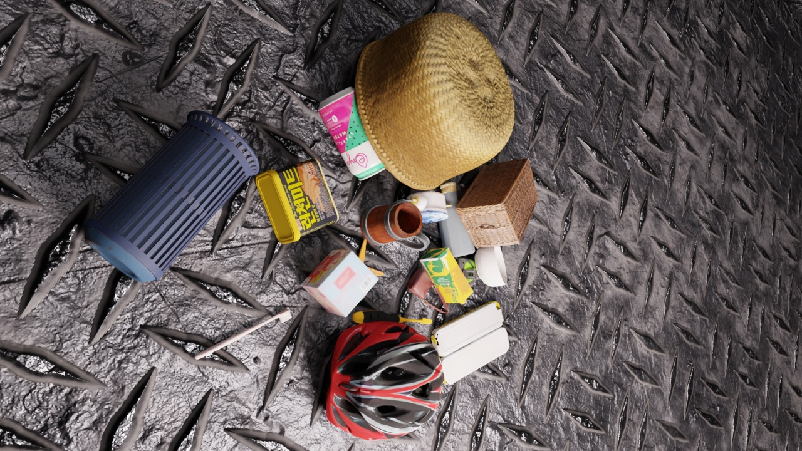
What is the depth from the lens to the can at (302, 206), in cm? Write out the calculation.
Opposite edges: (270, 169), (298, 240)
Actual span across the line of sight: about 13.8 cm
Span in pixels = sqrt((298 - 270)^2 + (240 - 169)^2) = 76 px
Focal length: about 570 px
Distance = focal length * actual span / span in pixels = 570 * 13.8 / 76 = 103.5 cm
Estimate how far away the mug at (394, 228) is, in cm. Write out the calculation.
Opposite edges: (360, 224), (422, 224)
Actual span across the line of sight: about 12.4 cm
Span in pixels = 422 - 360 = 62 px
Distance = focal length * actual span / span in pixels = 570 * 12.4 / 62 = 114.0 cm
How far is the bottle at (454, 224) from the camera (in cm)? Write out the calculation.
Opposite edges: (441, 184), (463, 256)
Actual span across the line of sight: about 16.5 cm
Span in pixels = sqrt((463 - 441)^2 + (256 - 184)^2) = 75 px
Distance = focal length * actual span / span in pixels = 570 * 16.5 / 75 = 125.4 cm
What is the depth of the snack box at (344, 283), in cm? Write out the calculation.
Opposite edges: (362, 261), (320, 305)
Actual span across the line of sight: about 11.0 cm
Span in pixels = sqrt((362 - 320)^2 + (305 - 261)^2) = 61 px
Distance = focal length * actual span / span in pixels = 570 * 11.0 / 61 = 102.8 cm
